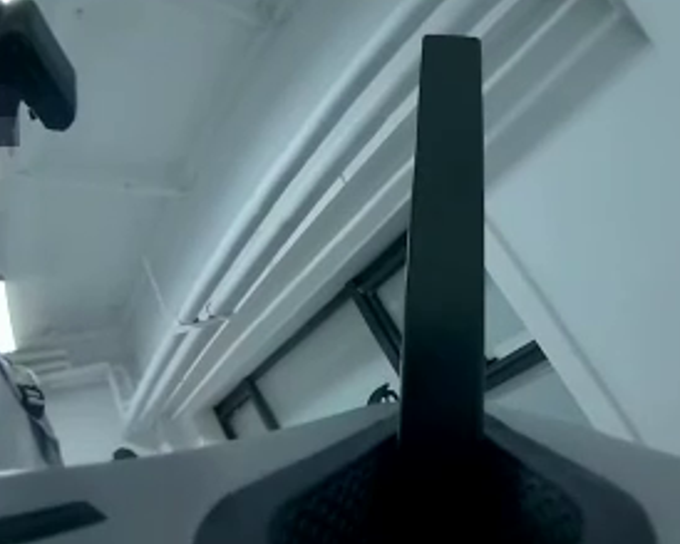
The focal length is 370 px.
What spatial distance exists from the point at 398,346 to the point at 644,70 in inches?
73.42

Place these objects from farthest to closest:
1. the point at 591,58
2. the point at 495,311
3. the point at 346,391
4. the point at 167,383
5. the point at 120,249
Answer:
the point at 120,249
the point at 167,383
the point at 346,391
the point at 495,311
the point at 591,58

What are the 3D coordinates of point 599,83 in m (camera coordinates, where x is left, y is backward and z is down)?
(-0.913, -1.024, -0.674)

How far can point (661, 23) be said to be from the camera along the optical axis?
26.93 inches

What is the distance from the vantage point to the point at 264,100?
214.3 centimetres

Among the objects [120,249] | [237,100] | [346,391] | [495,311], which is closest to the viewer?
[495,311]

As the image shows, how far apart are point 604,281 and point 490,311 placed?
69.6 cm

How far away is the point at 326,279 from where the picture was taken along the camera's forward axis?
215.0 cm

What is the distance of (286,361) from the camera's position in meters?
3.024

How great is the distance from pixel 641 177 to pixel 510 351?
1.079 metres

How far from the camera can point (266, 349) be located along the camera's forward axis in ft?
9.482

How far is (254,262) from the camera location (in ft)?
6.566

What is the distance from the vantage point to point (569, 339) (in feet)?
4.155

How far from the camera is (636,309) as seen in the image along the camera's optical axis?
1.083 m

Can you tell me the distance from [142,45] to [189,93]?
0.480m

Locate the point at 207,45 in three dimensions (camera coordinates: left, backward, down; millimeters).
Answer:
(899, -2136, -1359)

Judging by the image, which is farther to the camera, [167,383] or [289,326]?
[167,383]

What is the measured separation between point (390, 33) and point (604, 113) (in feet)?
2.686

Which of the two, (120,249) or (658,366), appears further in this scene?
(120,249)

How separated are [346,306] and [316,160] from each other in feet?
3.773

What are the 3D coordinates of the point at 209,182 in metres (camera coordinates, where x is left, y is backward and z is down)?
(0.937, -2.663, -0.605)

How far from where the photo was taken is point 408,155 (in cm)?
165.8
